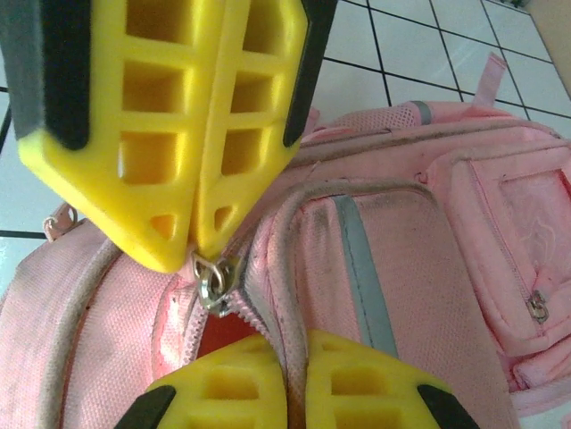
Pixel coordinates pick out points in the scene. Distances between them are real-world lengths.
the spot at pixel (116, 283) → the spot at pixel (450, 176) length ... 183 mm.
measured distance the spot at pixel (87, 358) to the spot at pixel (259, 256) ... 53 mm.
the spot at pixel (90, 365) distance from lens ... 90 mm.
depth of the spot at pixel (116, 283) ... 97 mm.
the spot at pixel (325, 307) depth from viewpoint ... 99 mm.
